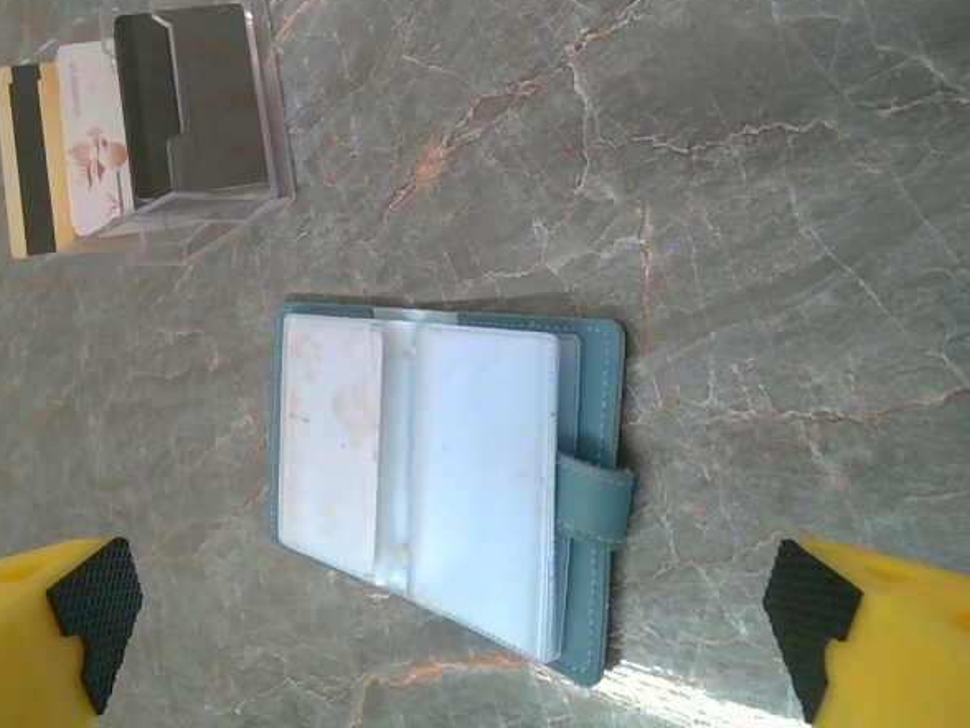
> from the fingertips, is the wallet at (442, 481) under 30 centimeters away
yes
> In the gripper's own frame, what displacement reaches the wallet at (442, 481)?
left by 0.2 centimeters / down by 6.5 centimeters / forward by 9.8 centimeters
